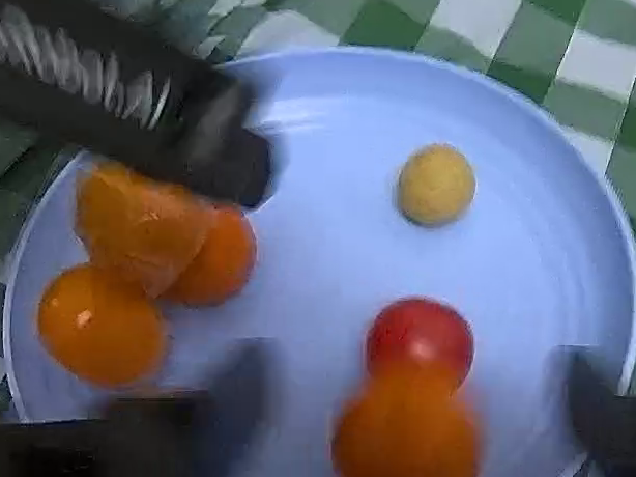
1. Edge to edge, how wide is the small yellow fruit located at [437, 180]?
About 2.5 centimeters, judging by the image.
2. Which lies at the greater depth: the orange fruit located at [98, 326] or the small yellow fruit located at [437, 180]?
The small yellow fruit, by depth.
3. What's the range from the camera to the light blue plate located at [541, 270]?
About 24.3 centimeters.
